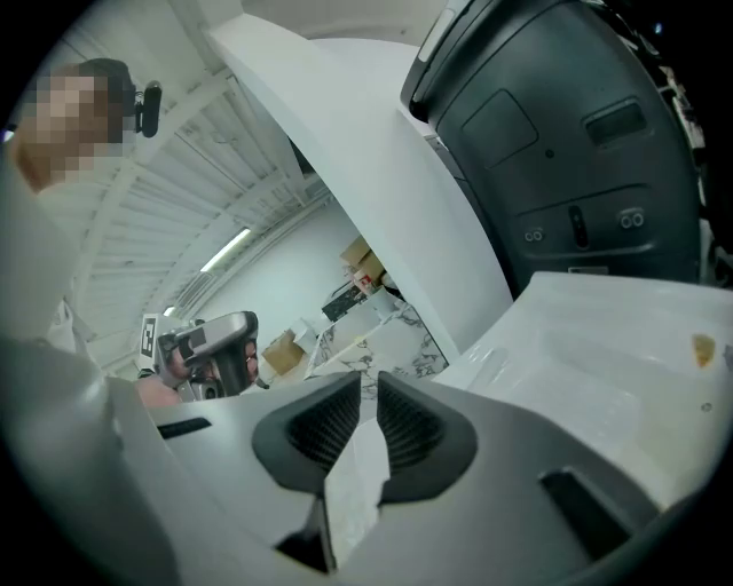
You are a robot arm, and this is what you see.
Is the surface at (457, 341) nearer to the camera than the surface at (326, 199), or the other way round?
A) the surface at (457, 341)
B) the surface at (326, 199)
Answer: A
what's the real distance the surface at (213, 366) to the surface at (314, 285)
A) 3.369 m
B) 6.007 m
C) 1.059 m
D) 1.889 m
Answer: A
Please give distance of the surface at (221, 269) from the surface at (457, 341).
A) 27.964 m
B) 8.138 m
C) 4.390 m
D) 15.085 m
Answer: C
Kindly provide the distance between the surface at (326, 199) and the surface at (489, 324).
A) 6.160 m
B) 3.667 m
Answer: B
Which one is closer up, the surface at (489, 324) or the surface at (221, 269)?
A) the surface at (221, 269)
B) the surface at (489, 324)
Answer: B
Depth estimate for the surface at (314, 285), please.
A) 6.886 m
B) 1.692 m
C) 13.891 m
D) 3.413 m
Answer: D
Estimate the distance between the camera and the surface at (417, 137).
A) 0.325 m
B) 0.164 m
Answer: A
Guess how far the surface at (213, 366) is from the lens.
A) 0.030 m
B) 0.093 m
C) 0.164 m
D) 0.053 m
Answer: C
